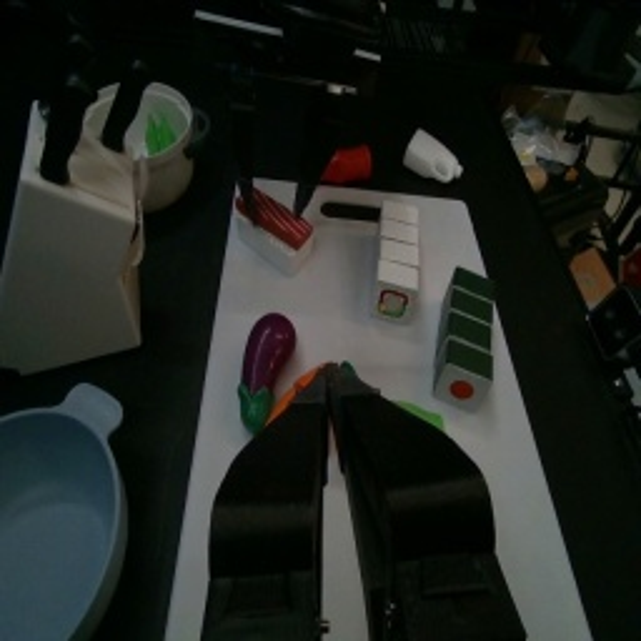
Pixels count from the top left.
In the comparison between the spot at pixel <394, 101> and the white knife block at <73, 239>, the closer to the camera is the white knife block at <73, 239>.
As far as I can tell, the spot at pixel <254, 547> is 7.0 cm from the camera.
A straight line from the spot at pixel <582, 572> to the spot at pixel <394, 101> would be 51.7 cm long.
The distance between the lens and the spot at pixel <582, 572> is 29.3 cm.
Checking the spot at pixel <33, 153> against the spot at pixel <592, 424>, the farther from the camera turns out to be the spot at pixel <592, 424>.
The camera sees the spot at pixel <572, 446> at a depth of 34.4 cm.
